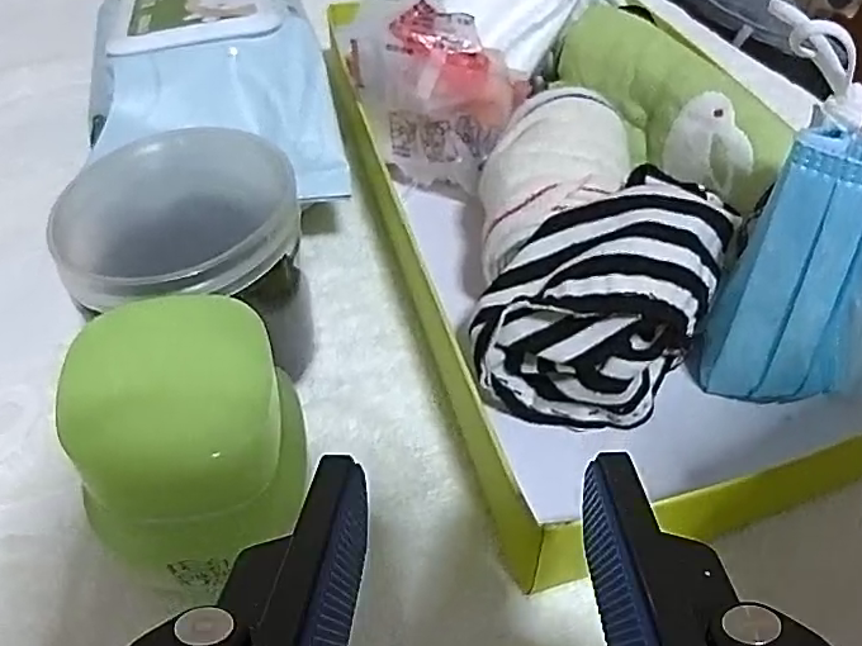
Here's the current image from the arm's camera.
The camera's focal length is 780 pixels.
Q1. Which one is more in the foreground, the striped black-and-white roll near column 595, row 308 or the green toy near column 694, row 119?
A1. That would be the striped black-and-white roll.

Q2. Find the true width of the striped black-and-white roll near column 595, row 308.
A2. About 5.4 centimetres, judging by the image.

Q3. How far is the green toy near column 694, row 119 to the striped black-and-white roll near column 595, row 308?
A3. Around 9.2 centimetres.

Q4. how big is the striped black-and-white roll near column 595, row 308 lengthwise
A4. I make the striped black-and-white roll near column 595, row 308 about 7.7 centimetres.

